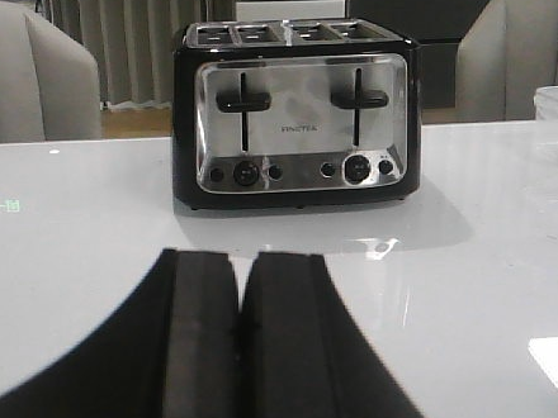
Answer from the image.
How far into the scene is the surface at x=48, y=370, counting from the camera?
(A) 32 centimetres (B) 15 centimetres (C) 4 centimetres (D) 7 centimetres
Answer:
(D)
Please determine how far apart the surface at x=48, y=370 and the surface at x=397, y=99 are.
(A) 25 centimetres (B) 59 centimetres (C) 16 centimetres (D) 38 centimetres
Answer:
(B)
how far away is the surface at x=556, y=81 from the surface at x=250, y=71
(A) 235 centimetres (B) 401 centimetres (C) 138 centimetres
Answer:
(C)
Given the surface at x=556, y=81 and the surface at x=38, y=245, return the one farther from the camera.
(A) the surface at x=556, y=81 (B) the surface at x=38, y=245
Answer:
(A)
